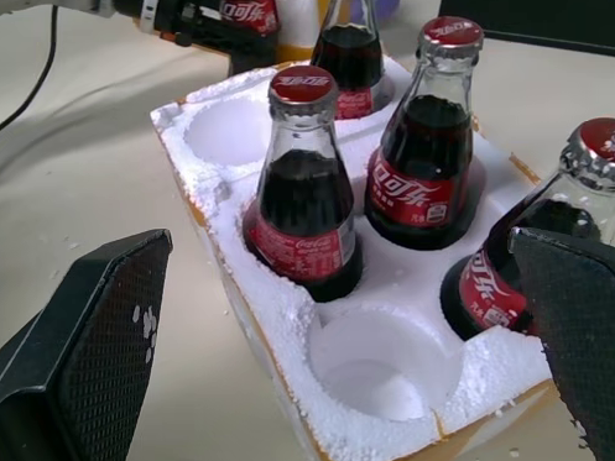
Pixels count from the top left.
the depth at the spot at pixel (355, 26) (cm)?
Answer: About 30.1 centimetres.
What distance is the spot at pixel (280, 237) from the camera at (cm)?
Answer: About 23.6 centimetres.
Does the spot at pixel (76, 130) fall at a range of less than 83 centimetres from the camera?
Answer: Yes.
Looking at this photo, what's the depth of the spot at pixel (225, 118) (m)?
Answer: About 0.325 metres.
